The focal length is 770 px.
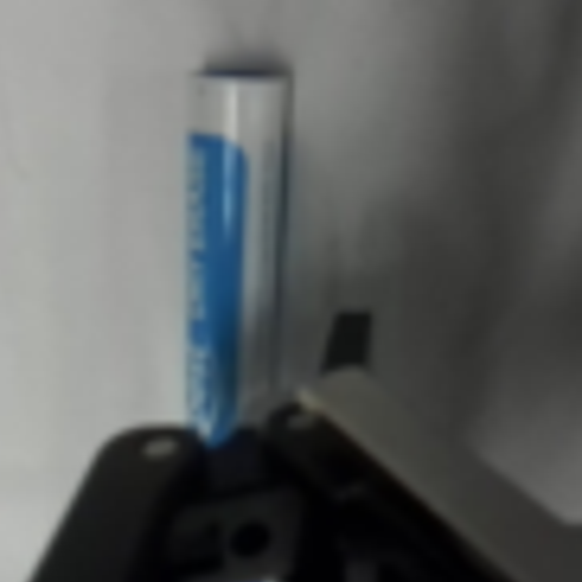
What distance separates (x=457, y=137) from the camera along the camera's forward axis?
151mm

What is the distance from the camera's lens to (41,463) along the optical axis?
186 millimetres

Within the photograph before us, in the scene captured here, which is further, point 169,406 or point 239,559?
point 169,406

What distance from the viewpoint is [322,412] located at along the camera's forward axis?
0.346 feet

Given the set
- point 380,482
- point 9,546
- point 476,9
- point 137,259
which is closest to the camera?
point 380,482

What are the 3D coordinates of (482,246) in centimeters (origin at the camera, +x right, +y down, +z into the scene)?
(4.1, -0.9, 15.9)

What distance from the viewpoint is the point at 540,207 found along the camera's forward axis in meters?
0.156

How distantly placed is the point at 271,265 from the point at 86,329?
0.042m

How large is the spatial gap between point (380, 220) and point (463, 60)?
0.037 m

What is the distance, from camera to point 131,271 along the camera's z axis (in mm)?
167

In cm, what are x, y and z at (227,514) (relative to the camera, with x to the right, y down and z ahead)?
(-0.8, 2.9, 10.5)

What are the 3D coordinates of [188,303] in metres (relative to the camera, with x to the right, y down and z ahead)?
(-0.020, 0.002, 0.167)

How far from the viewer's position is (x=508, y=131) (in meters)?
0.151

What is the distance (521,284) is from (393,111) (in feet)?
0.153

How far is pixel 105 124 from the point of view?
15.7 cm

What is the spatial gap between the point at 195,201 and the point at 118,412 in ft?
0.170

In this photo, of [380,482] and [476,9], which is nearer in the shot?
[380,482]

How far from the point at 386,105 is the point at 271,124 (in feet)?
0.075

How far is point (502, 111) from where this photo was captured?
14.9 centimetres

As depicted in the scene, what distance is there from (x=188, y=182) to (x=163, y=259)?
17 millimetres

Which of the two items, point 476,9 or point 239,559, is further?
point 476,9

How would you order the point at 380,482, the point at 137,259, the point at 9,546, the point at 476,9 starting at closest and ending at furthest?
the point at 380,482 < the point at 476,9 < the point at 137,259 < the point at 9,546

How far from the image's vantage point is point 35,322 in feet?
0.571
